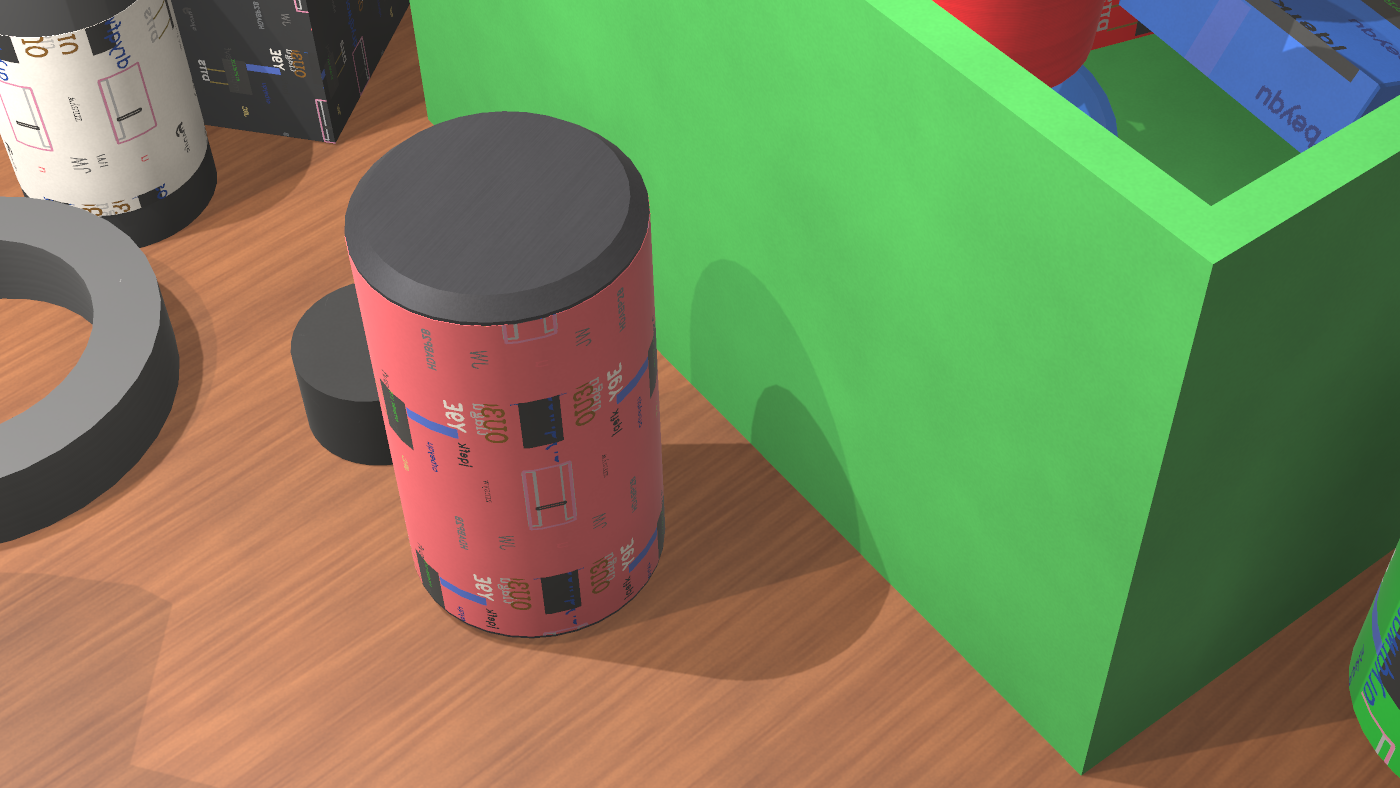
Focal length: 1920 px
Give me the direct distance from point (1170, 59) to point (163, 137). [cm] A rough figure will do. Answer in JSON.
Answer:
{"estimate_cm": 32}
I want to know how far the can at (516, 366) is from the camera. [cm] A rough figure will do. Answer in JSON.
Answer:
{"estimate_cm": 40}
What depth would a depth sensor at the camera report for point (882, 410)? [cm] A rough figure will do. Answer in JSON.
Answer:
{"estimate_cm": 45}
What's the distance from my viewpoint to point (163, 137)? [cm] A rough figure will do. Answer in JSON.
Answer:
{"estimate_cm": 56}
From this vantage point, how far off is point (707, 159)? [cm] A rough figure will do. Answer in JSON.
Answer:
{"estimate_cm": 47}
